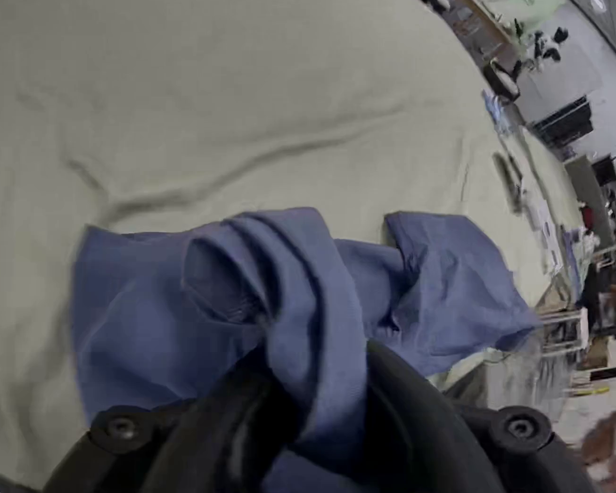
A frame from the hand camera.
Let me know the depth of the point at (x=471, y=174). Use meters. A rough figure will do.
0.38 meters from the camera.
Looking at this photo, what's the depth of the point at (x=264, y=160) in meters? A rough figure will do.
Depth: 0.20 meters.
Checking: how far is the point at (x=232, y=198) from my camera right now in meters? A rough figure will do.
About 0.19 meters from the camera.
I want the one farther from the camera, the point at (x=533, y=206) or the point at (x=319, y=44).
The point at (x=533, y=206) is the farther one.
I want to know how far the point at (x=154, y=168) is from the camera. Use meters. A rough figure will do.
Maybe 0.16 meters.
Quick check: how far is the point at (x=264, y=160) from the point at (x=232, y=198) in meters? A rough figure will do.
Approximately 0.04 meters.
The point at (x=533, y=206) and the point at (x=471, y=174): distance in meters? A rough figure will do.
That's roughly 0.29 meters.
